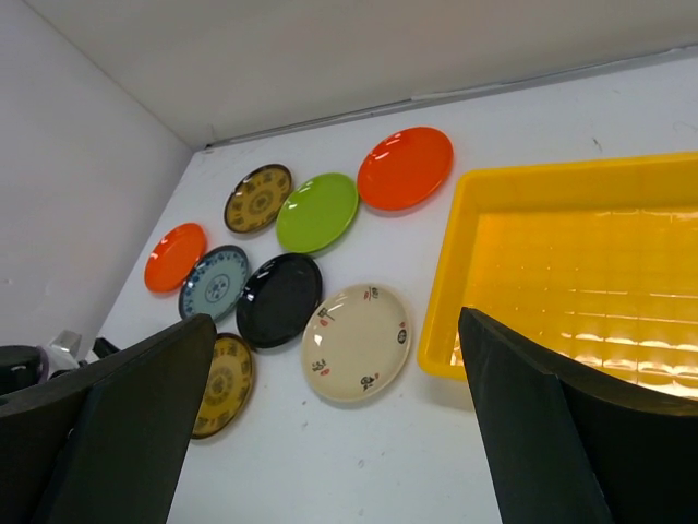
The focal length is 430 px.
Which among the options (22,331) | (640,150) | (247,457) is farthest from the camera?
(22,331)

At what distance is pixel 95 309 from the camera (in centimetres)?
86.5

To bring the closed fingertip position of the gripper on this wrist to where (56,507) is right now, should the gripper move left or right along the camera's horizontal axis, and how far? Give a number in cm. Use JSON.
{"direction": "left", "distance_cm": 4.3}

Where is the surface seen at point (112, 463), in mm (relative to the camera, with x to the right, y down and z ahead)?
(-48, 40, 86)

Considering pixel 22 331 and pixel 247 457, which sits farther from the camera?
pixel 22 331

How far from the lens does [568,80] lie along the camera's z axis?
583 mm

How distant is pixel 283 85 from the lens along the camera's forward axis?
0.787 m

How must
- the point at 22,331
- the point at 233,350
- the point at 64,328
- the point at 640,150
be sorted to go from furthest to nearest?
the point at 64,328 → the point at 22,331 → the point at 233,350 → the point at 640,150

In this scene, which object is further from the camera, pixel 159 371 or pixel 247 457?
pixel 247 457

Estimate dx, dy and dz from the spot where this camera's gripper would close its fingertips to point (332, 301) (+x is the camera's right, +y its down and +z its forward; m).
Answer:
(-0.020, 0.030, 0.432)

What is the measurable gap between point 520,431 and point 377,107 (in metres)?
0.736

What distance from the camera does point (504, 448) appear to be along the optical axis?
107 mm

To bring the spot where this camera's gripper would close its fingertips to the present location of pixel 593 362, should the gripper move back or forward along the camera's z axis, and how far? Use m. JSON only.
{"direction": "forward", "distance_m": 0.251}

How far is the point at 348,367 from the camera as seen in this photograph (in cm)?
52.7

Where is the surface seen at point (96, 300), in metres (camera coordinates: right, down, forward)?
(-0.516, 0.072, 0.867)

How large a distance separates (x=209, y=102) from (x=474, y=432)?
2.615 feet

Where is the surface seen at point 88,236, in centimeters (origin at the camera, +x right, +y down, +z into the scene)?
(-52.7, -5.8, 85.9)

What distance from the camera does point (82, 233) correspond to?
847 millimetres

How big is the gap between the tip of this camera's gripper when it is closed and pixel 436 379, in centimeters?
35.0

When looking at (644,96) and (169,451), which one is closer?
(169,451)

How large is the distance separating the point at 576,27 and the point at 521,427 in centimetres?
62.3

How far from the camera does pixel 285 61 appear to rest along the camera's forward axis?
2.414 feet

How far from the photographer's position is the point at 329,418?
506 mm

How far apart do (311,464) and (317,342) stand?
14.8 centimetres

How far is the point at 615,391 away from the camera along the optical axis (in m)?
0.076

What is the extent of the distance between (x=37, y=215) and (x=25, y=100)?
0.680 ft

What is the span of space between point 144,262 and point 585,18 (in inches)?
33.44
